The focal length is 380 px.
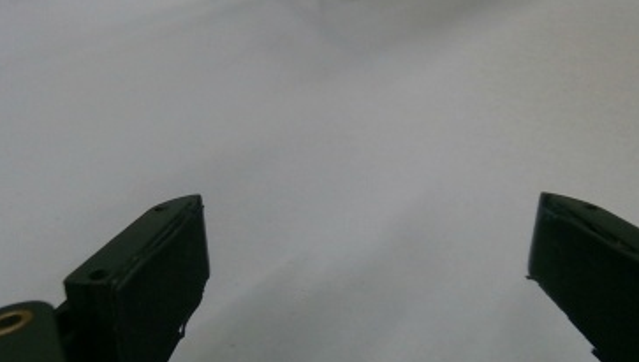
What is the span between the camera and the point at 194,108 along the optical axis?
183 millimetres

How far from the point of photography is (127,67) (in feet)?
0.65

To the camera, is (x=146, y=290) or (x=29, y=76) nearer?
(x=146, y=290)

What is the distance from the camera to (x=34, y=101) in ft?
0.60

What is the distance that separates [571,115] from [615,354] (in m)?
0.15

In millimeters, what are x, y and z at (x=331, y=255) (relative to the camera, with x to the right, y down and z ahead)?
(5, 28, 140)

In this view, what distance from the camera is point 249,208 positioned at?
0.15m

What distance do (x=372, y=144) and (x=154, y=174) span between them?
9.4 centimetres

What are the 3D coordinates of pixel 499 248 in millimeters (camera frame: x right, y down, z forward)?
(69, 26, 143)

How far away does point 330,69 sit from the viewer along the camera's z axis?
20.3 centimetres

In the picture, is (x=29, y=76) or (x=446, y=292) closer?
(x=446, y=292)

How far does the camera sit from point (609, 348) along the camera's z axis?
2.74 inches

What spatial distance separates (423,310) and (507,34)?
0.599 ft

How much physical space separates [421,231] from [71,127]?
15.9cm

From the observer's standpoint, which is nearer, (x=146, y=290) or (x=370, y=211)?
(x=146, y=290)

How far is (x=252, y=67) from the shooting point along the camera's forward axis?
20.1cm

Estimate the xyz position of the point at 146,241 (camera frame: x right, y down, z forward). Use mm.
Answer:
(-33, 12, 73)

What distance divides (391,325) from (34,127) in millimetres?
174

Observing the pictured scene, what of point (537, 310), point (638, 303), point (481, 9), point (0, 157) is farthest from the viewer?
point (481, 9)

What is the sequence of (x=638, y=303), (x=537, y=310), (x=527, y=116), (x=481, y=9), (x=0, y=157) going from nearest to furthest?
(x=638, y=303), (x=537, y=310), (x=0, y=157), (x=527, y=116), (x=481, y=9)

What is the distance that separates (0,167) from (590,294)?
0.20 metres

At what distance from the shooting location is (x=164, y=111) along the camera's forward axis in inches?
7.11

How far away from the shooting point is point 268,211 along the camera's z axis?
0.15 m
